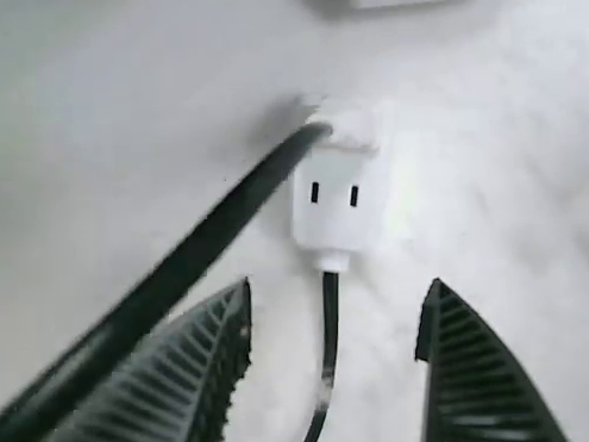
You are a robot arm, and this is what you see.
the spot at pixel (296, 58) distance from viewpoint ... 16.4 cm
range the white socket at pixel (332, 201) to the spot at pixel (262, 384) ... 6.8 cm
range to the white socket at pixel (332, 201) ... 16.7 cm
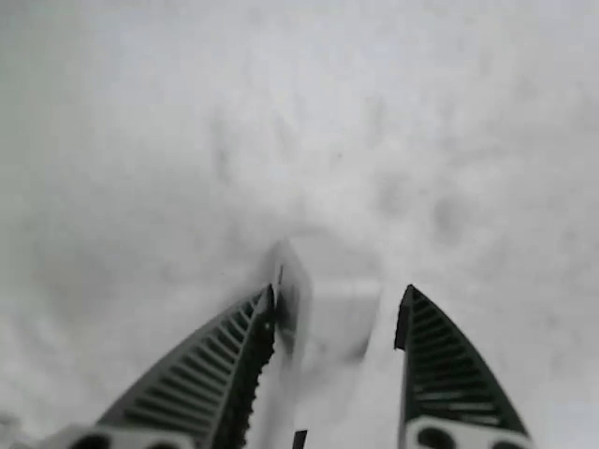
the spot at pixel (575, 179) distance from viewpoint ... 10.9 cm
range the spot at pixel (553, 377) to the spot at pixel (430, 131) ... 9.4 cm
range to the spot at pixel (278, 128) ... 10.6 cm
